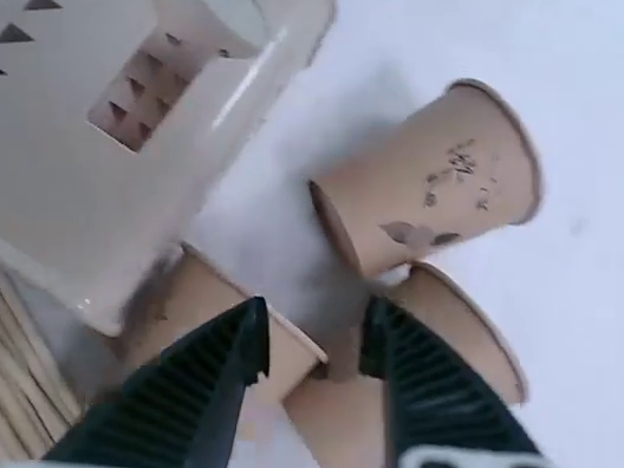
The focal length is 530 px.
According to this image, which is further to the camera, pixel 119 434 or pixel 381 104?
pixel 381 104

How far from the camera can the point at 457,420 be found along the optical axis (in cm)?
8.9

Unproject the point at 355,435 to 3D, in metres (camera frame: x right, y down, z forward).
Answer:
(0.018, 0.083, 0.219)

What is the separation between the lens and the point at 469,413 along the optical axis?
9.1 cm

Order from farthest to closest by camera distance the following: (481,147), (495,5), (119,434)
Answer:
(495,5)
(481,147)
(119,434)

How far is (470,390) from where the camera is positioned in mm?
97

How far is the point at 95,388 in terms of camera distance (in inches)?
9.48

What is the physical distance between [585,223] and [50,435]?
0.965 ft

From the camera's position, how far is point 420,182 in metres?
0.224

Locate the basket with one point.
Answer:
(93, 104)

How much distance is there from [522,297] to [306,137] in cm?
14.5

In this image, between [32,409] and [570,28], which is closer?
[32,409]

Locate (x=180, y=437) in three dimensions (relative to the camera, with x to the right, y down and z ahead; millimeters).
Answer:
(-21, 33, 86)

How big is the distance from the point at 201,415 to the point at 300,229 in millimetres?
180

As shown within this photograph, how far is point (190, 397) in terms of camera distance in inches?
3.80

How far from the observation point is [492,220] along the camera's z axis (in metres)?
0.233

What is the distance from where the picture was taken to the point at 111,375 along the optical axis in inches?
9.50
